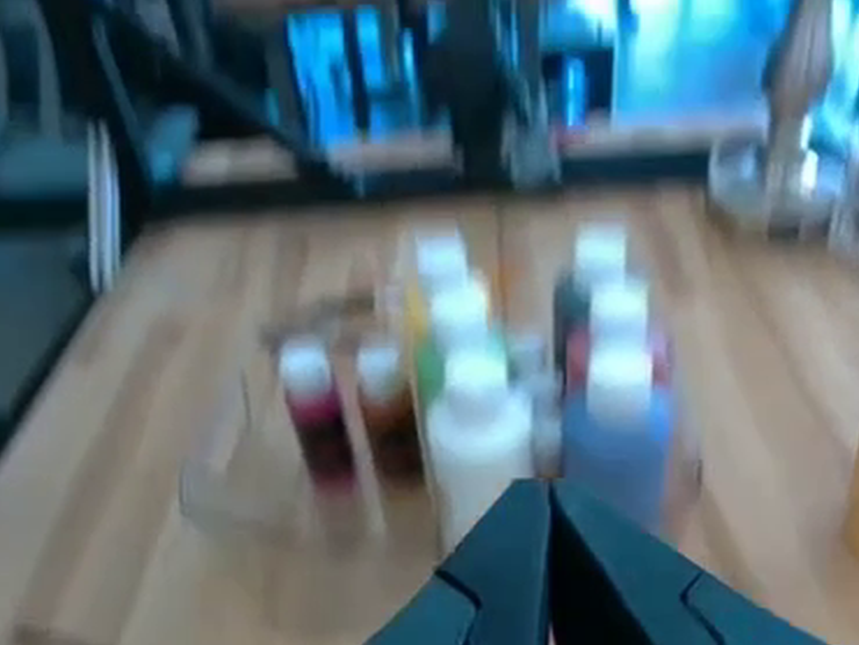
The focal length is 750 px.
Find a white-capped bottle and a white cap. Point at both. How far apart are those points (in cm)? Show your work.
White-capped bottle: at (479, 428), depth ~ 32.7 cm
White cap: at (302, 367), depth ~ 43.5 cm
Offset across the image ~ 10.8 cm
Depth offset = 43.5 - 32.7 = 10.8 cm
Straight-line distance = sqrt(offset across the image**2 + depth offset**2) = sqrt(10.8**2 + 10.8**2) = 15.3 cm
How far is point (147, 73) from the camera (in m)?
0.70
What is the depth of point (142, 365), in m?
0.62
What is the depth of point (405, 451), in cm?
47.2
